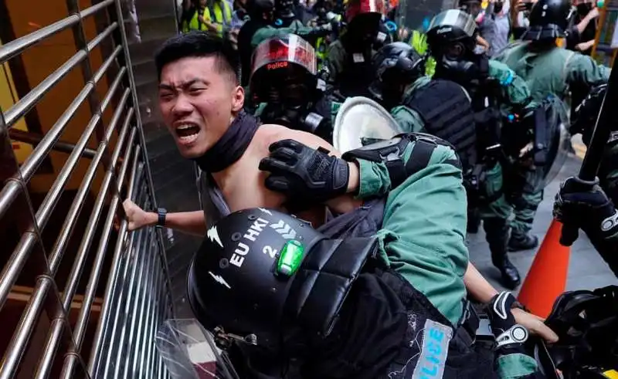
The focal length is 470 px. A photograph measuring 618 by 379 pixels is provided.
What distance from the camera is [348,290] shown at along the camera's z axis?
1065 millimetres

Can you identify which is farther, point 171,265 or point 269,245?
point 171,265

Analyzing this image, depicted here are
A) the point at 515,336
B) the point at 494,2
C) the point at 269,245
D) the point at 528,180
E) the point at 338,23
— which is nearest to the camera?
the point at 269,245

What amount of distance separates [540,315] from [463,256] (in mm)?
1929

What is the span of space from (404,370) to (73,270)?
2.69 ft

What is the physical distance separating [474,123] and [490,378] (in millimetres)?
2351

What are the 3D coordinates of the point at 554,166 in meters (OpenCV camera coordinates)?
(1.90, -0.18, 3.61)

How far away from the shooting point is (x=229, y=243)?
45.7 inches

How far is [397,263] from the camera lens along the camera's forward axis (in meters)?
1.34

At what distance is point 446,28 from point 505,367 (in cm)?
260

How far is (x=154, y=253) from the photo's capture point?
2227 millimetres

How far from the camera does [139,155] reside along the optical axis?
83.4 inches

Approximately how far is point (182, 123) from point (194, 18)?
5.09 meters

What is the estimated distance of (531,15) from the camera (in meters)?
3.92

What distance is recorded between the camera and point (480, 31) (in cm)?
689

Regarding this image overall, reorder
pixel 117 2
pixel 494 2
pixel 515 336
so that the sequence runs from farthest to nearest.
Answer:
pixel 494 2
pixel 117 2
pixel 515 336

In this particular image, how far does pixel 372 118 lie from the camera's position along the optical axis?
2.54 meters

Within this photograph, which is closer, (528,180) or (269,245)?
(269,245)

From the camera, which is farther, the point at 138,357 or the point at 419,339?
the point at 138,357

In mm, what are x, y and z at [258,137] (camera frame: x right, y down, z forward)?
(-188, -192, 1731)

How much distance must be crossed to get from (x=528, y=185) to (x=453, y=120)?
1043 mm

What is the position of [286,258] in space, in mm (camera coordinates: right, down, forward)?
(-52, 163, 1104)

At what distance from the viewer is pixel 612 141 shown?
209cm
